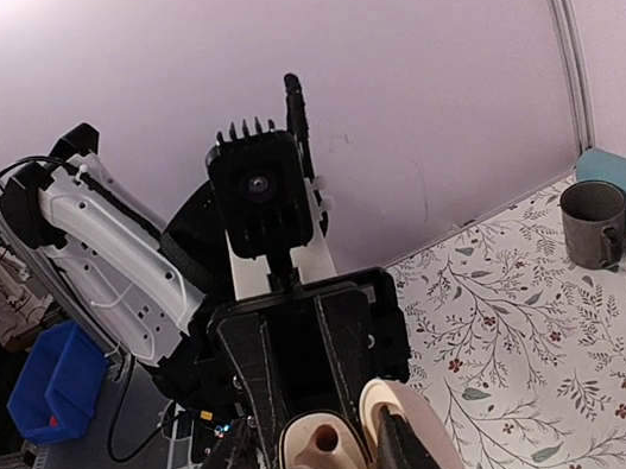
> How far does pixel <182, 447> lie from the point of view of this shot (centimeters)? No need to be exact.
Approximately 51 centimeters.
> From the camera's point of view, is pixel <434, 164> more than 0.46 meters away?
Yes.
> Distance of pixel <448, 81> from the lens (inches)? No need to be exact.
I'd estimate 23 inches.
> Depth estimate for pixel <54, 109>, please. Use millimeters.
Depth: 530 millimeters.
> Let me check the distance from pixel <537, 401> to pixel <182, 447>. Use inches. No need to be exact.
I get 18 inches.
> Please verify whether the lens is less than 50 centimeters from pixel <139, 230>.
Yes.
